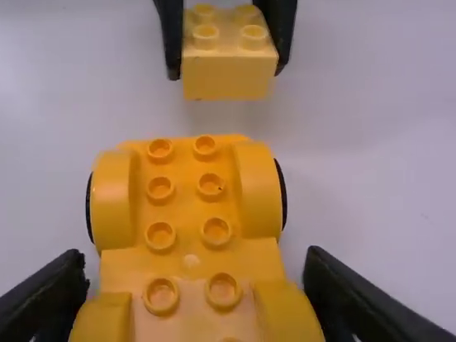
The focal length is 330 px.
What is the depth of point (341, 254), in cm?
11.0
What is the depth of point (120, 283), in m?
0.09
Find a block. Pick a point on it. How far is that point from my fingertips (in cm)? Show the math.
Where the fingertips would meet: at (195, 266), depth ≈ 9.5 cm
Block: at (229, 69), depth ≈ 11.0 cm
Forward = object depth − fingertip depth = 11.0 − 9.5 = 1.5 cm
Right of the fingertips ≈ 1.2 cm
Down from the fingertips ≈ -6.1 cm
Straight-line distance = √(forward² + right² + down²) = √(1.5² + 1.2² + (-6.1)²) = 6.4 cm
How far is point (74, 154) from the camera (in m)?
0.14
